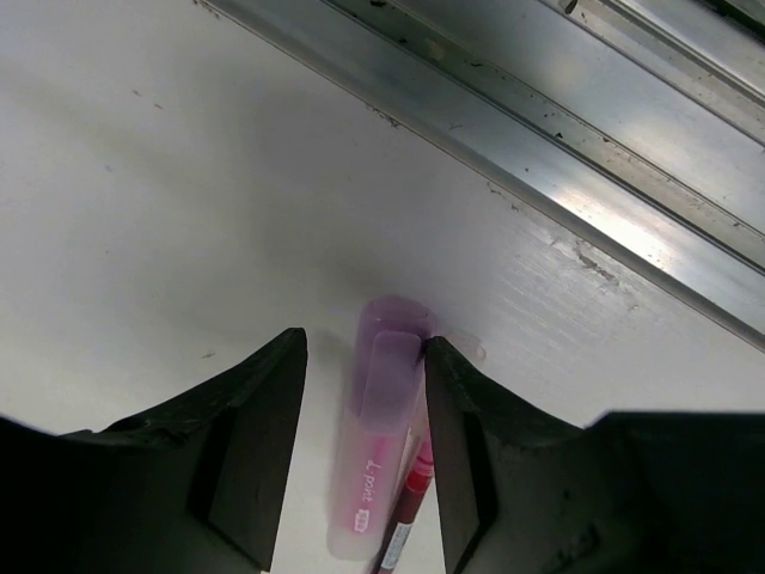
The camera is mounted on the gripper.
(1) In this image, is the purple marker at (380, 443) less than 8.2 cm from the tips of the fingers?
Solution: yes
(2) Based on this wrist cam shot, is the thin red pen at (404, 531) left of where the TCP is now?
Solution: no
